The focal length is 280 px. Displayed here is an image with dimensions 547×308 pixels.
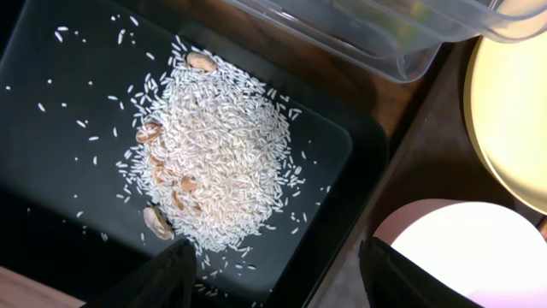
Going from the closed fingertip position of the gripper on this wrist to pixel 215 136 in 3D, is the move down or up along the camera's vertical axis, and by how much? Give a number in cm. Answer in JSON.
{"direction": "up", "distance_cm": 4.7}

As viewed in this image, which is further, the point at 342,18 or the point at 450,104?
the point at 450,104

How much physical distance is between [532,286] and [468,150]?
99 millimetres

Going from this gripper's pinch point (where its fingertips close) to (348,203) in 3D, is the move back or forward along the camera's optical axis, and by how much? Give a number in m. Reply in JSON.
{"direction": "forward", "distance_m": 0.098}

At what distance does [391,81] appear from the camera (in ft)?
0.67

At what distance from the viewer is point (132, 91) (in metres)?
0.20

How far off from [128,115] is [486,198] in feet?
0.92

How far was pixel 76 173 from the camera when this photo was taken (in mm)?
202

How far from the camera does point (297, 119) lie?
8.05 inches

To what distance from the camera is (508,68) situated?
201 mm

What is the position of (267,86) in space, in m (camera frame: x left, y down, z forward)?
(0.006, -0.049, 0.200)

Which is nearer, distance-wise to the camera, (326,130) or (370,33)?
(370,33)

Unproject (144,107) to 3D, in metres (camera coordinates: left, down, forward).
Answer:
(0.094, -0.034, 0.197)

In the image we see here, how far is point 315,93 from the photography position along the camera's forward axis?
17.5 centimetres

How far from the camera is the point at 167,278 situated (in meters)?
0.08

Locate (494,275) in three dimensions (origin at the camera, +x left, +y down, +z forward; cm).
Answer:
(-16.2, 8.9, 20.4)

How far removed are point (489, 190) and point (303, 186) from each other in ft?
0.49

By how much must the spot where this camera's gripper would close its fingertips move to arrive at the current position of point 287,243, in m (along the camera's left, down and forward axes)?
(-0.010, 0.035, 0.121)

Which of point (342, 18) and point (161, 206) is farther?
point (161, 206)

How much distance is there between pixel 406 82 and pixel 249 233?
0.526 feet

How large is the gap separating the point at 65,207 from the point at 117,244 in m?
0.05

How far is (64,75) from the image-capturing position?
19.2 cm

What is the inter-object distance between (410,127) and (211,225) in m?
0.17

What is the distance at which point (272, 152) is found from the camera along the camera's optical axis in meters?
0.20

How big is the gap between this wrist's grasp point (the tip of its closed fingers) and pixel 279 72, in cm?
11.2
